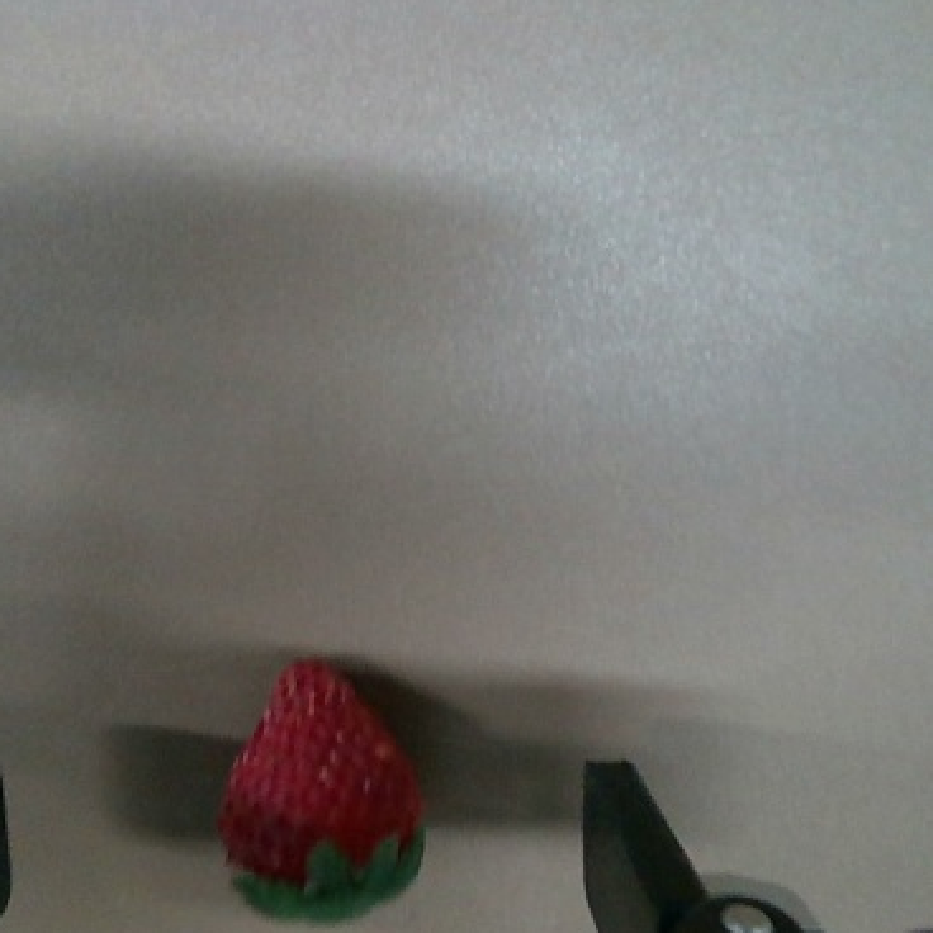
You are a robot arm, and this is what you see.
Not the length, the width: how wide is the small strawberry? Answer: 1.3 inches
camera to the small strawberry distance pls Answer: 5.7 inches
